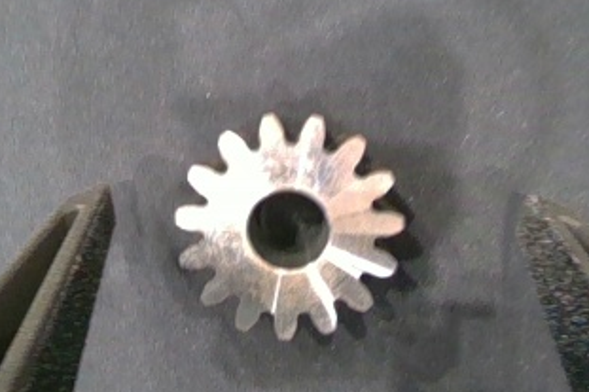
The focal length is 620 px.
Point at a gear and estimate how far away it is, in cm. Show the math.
Location: (288, 222)
Edges: (269, 313), (314, 115)
Apparent size = sqrt((314 - 269)^2 + (313 - 115)^2) = 203 px
Actual size ≈ 3.8 cm
Distance = focal length * actual size / apparent size = 620 * 3.8 / 203 = 11.6 cm
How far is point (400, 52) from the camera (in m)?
0.131
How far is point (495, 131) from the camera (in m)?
0.133
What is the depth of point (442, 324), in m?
0.142
